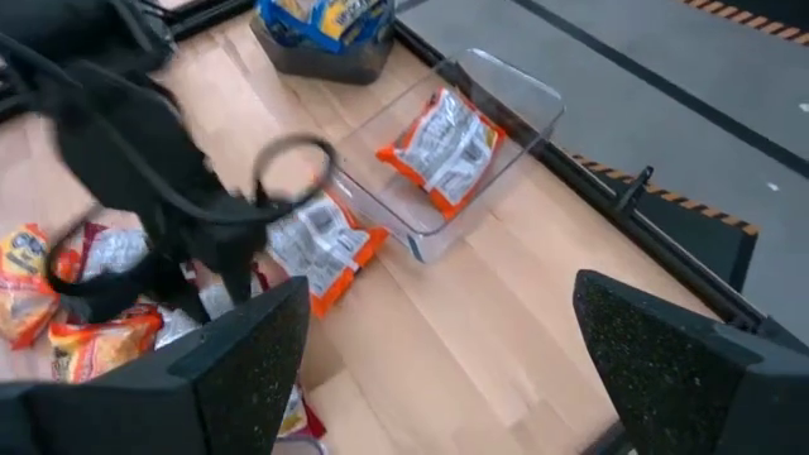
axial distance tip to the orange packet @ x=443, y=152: 15.1 inches
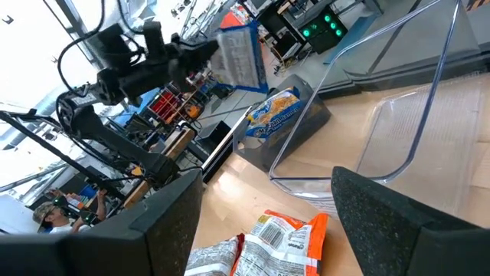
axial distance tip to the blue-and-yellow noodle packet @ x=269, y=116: 15.1 inches
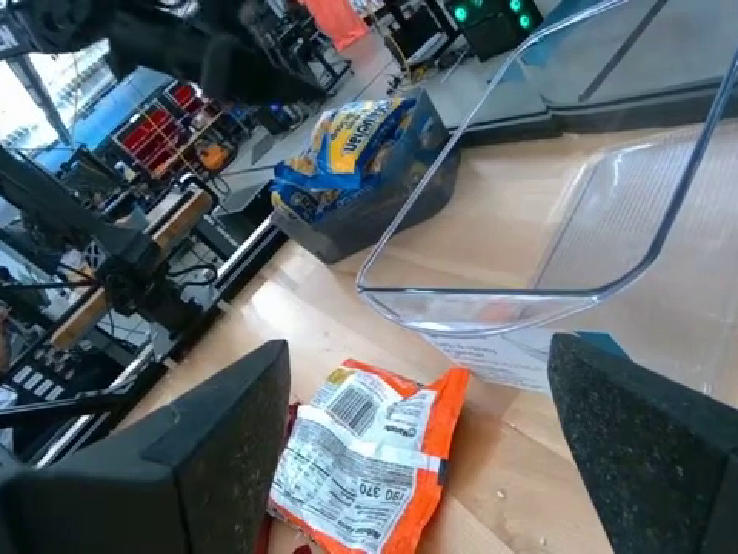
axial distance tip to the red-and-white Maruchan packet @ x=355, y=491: 4.7 inches
